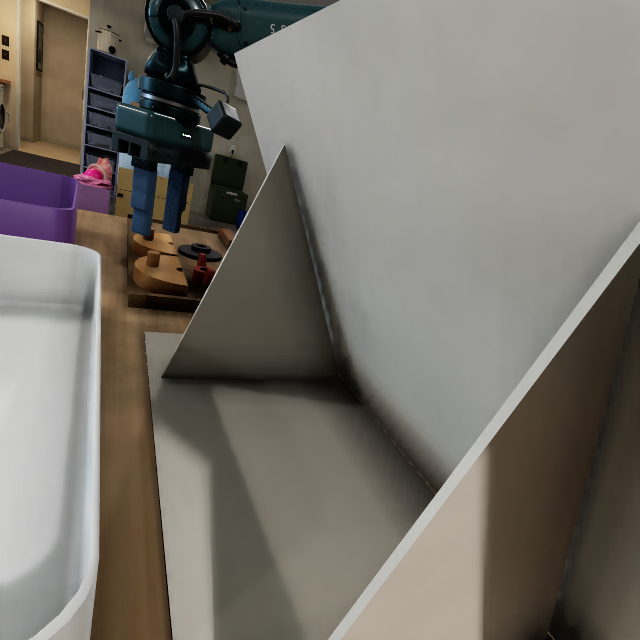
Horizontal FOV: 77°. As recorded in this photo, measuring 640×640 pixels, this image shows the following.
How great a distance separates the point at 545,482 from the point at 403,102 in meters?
0.145

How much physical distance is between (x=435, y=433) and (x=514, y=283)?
0.143m

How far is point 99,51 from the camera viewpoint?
4006 mm

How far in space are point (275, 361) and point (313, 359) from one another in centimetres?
3.9

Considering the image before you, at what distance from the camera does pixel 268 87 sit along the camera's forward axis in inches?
11.26

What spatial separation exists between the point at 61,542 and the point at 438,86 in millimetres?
254

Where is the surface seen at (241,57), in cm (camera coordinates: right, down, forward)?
(-6.2, -20.7, 31.5)

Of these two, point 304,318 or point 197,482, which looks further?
point 304,318

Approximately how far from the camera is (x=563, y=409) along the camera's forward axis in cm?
11.0

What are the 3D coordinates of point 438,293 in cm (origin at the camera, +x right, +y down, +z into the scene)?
(5.5, -1.2, 18.6)

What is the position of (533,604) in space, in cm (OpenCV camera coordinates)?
(9.5, 12.7, 17.8)

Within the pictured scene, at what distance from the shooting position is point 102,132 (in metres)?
4.625

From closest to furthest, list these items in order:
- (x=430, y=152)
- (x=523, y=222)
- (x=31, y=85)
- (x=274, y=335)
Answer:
(x=523, y=222), (x=430, y=152), (x=274, y=335), (x=31, y=85)

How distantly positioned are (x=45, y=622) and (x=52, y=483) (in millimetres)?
75

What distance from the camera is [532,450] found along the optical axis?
11.3cm

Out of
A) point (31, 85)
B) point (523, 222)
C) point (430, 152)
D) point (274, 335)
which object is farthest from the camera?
point (31, 85)

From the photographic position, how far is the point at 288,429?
1.046 ft

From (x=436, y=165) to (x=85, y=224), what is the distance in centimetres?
71.1

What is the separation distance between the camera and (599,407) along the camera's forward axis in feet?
0.388

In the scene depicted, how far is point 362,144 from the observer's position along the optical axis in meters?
0.197

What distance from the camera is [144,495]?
23.1 centimetres

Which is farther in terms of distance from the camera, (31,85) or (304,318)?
(31,85)

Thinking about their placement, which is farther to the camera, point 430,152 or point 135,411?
point 135,411
